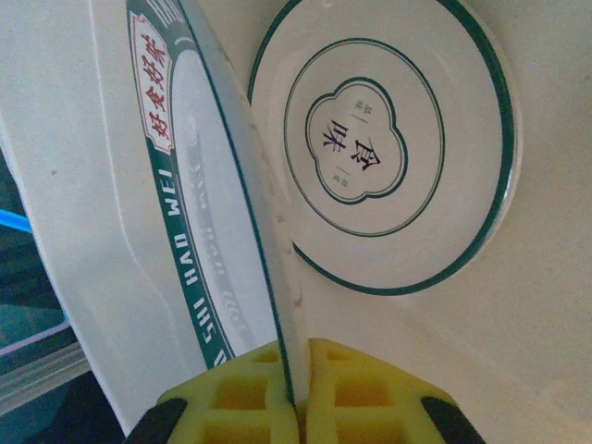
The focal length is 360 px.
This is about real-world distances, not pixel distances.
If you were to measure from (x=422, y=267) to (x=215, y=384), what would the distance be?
16.9 centimetres

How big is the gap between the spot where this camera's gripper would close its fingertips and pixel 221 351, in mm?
108

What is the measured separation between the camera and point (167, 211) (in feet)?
0.664

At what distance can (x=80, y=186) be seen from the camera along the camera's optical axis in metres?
0.214

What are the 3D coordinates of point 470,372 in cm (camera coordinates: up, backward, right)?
(-9.4, -23.0, 11.1)

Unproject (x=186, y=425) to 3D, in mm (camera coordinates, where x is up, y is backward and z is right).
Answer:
(-31, -56, -17)

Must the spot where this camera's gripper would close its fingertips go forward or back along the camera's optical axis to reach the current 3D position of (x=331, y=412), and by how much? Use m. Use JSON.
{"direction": "back", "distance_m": 0.034}

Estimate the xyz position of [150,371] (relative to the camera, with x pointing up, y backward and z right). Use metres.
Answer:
(-0.075, -0.185, -0.076)

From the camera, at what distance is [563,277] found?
17.4 centimetres

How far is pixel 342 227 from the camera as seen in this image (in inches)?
9.75

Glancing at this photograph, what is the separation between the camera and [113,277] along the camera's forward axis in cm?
21.8

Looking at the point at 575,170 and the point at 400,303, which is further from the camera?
the point at 400,303

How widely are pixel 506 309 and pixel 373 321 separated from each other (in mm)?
104

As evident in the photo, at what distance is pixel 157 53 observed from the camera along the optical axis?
6.09 inches

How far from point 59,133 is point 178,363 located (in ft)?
0.457

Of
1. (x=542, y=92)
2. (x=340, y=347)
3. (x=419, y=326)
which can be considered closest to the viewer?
(x=340, y=347)

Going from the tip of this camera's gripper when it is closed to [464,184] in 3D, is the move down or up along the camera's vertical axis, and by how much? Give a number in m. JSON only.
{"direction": "up", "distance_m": 0.056}

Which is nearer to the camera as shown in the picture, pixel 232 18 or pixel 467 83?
pixel 467 83

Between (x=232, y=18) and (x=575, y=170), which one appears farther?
(x=232, y=18)

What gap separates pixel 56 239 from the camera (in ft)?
0.714

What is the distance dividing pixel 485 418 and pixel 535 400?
0.041m

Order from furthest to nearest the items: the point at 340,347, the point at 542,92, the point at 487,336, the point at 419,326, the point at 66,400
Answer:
the point at 66,400
the point at 419,326
the point at 487,336
the point at 542,92
the point at 340,347

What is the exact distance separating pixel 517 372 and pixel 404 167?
13.4cm

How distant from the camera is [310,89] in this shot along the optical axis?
22.8cm

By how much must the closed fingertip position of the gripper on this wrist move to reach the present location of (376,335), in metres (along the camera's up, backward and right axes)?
(-0.051, -0.189, 0.060)

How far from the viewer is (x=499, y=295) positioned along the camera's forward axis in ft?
0.651

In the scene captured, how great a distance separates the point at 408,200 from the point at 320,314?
15.6cm
